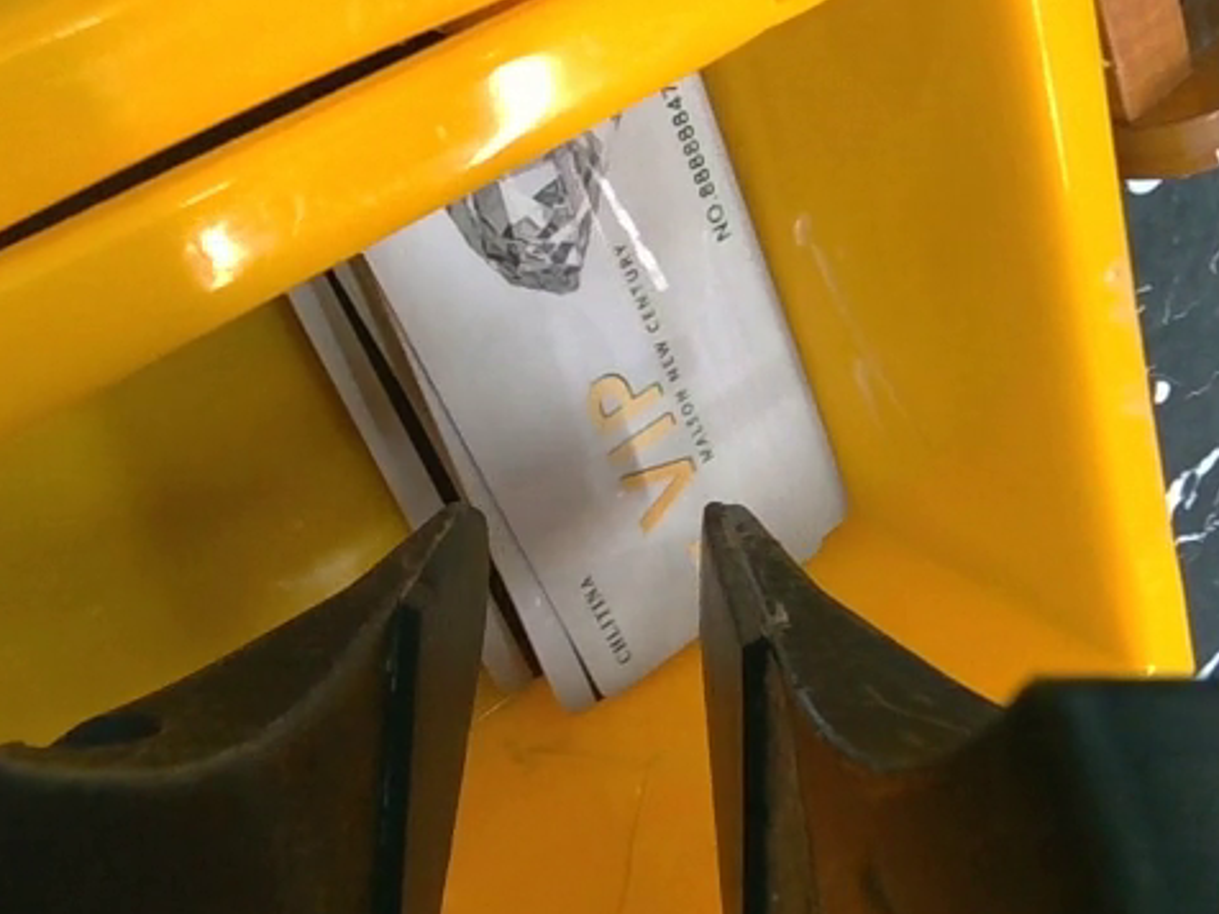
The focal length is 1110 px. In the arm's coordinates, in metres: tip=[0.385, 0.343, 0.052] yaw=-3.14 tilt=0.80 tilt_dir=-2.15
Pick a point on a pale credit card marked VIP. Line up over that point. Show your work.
Pale credit card marked VIP: at (646, 398)
Going straight down, the gripper lands at: (541, 497)
Error right in the image ≈ 0.017 m
Error up in the image ≈ 0.013 m
Image right, in the arm's axes = (cos(yaw), sin(yaw)) = (cos(-3.14), sin(-3.14)) = (-1.000, -0.002)
Image up, in the arm's axes = (-sin(yaw), cos(yaw)) = (0.002, -1.000)
Move = error right × image right + error up × image up = 0.017 × (-1.000, -0.002) + 0.013 × (0.002, -1.000) = (-0.017, -0.013) m
New position = tip + move = (0.385, 0.343) + (-0.017, -0.013) = (0.368, 0.330) m
Length of the move = √((-0.017)² + (-0.013)²) = 0.021 m
Lined up already (within 0.02 m)? 0.021 ≥ 0.02, so no
